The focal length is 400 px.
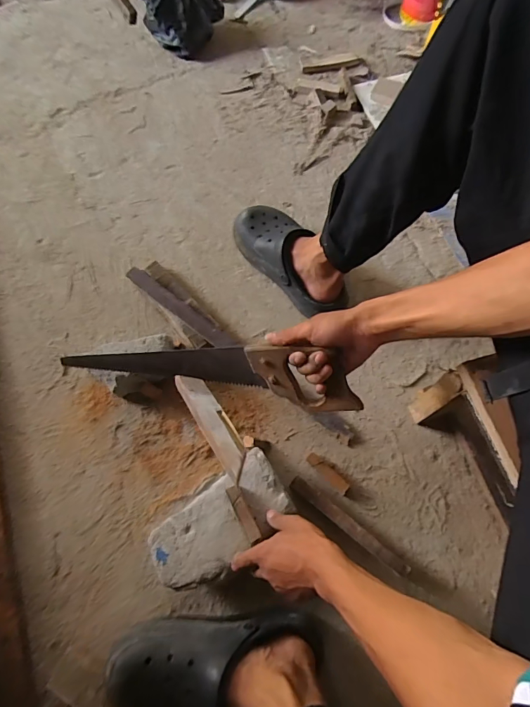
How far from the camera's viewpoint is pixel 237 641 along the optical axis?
0.50 metres

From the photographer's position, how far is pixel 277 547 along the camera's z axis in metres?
0.48

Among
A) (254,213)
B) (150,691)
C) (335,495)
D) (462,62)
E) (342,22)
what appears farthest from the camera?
(342,22)

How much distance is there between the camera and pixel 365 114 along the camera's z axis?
3.068 feet

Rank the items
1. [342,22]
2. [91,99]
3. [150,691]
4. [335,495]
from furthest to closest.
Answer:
[342,22]
[91,99]
[335,495]
[150,691]

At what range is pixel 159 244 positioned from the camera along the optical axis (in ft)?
2.66

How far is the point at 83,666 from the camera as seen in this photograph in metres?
0.54

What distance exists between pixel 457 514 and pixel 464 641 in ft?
1.28

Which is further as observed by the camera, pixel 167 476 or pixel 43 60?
pixel 43 60

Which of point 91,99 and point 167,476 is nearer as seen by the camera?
point 167,476

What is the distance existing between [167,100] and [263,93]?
231 millimetres

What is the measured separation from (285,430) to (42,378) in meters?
0.45

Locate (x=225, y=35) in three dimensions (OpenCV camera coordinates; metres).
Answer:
(-0.099, -0.807, 1.012)

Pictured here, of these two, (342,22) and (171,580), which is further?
(342,22)

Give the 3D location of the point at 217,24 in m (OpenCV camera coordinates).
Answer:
(-0.118, -0.820, 0.995)

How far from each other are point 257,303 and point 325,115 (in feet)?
1.68

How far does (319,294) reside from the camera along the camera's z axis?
2.277ft

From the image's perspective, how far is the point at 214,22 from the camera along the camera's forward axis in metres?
0.99

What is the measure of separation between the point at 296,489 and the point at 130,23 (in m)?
1.19

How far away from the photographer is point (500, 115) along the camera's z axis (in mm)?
363

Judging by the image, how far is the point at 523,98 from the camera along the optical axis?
1.156 ft

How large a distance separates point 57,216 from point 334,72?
74.2 cm

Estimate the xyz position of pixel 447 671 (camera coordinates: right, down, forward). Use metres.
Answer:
(0.117, 0.205, 0.257)
